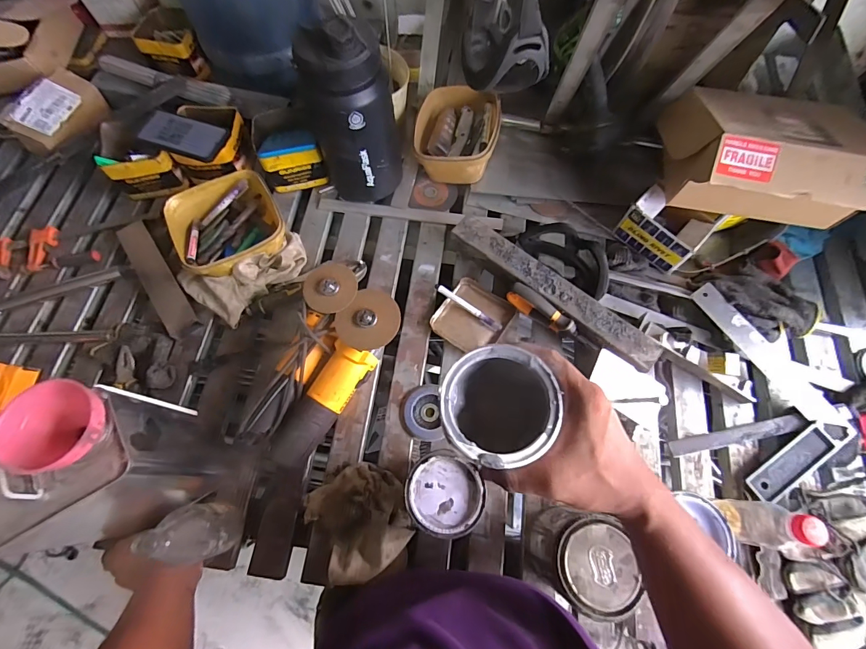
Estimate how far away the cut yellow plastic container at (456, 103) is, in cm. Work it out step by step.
Opposite edges: (456, 85), (456, 185)
Real size parallel to the image plane ≈ 19.5 cm
Size in the image = 185 - 85 = 100 px
Focal length ≈ 400 px
Distance from the camera = focal length * real size / size in the image = 400 * 19.5 / 100 = 78.0 cm
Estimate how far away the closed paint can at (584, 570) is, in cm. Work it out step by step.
Opposite edges: (528, 563), (637, 563)
Real size parallel to the image plane ≈ 13.8 cm
Size in the image = 637 - 528 = 109 px
Distance from the camera = focal length * real size / size in the image = 400 * 13.8 / 109 = 50.6 cm
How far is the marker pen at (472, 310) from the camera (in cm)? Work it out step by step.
Opposite edges: (436, 285), (499, 329)
Real size parallel to the image plane ≈ 13.4 cm
Size in the image = sqrt((499 - 436)^2 + (329 - 285)^2) = 77 px
Distance from the camera = focal length * real size / size in the image = 400 * 13.4 / 77 = 69.6 cm
